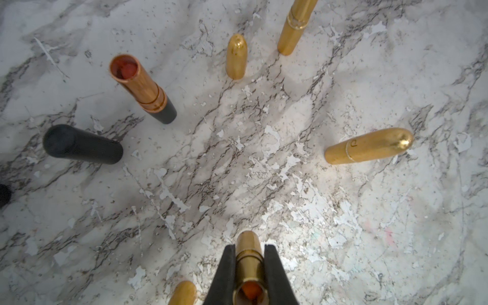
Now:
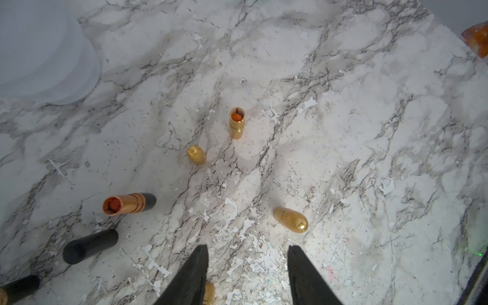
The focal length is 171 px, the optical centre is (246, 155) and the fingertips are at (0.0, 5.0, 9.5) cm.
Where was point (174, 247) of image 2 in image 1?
[195, 176]
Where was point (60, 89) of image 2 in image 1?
out of view
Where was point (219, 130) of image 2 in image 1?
[264, 40]
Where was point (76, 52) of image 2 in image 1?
out of view
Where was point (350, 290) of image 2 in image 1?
[410, 260]
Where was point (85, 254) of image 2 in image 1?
[76, 149]
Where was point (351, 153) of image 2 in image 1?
[423, 97]
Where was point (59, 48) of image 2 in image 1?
out of view
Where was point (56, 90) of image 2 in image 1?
out of view
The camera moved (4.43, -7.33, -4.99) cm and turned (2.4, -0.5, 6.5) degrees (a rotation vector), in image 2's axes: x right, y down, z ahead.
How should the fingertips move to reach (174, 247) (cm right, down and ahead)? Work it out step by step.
In image 1: (195, 176)
Lens distortion: small, but non-square pixels can throw off triangulation
Estimated depth ≈ 20.3 cm
Right of the camera ≈ -8.6 cm
Down from the camera ≈ 10.3 cm
From the fingertips = (right, down, depth) - fingertips = (-8.6, 10.3, 20.3) - (0.0, 5.0, 9.5) = (-8.6, 5.3, 10.8) cm
Would closing now pinch that exact spot? no
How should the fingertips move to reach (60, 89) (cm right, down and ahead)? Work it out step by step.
In image 1: out of view, so can't triangulate
Estimated depth ≈ 18.8 cm
Right of the camera ≈ -20.4 cm
Down from the camera ≈ -6.8 cm
From the fingertips = (right, down, depth) - fingertips = (-20.4, -6.8, 18.8) - (0.0, 5.0, 9.5) = (-20.4, -11.8, 9.3) cm
Would closing now pinch that exact spot? no
